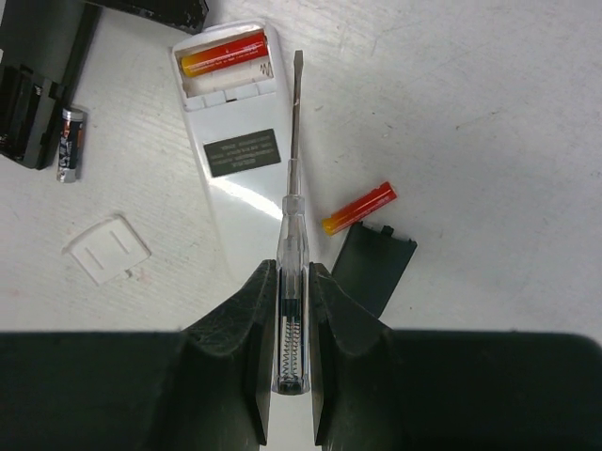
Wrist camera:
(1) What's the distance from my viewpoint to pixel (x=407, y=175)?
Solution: 197 mm from the camera.
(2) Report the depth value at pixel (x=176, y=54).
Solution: It's 177 mm away.
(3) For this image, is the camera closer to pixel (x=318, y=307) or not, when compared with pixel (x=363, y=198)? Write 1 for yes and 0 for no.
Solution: 1
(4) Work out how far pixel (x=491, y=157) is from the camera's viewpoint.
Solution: It's roughly 189 mm from the lens.
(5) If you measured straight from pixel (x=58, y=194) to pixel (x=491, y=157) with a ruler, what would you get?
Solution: Best guess: 249 mm.
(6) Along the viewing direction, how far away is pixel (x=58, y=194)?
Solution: Approximately 225 mm.
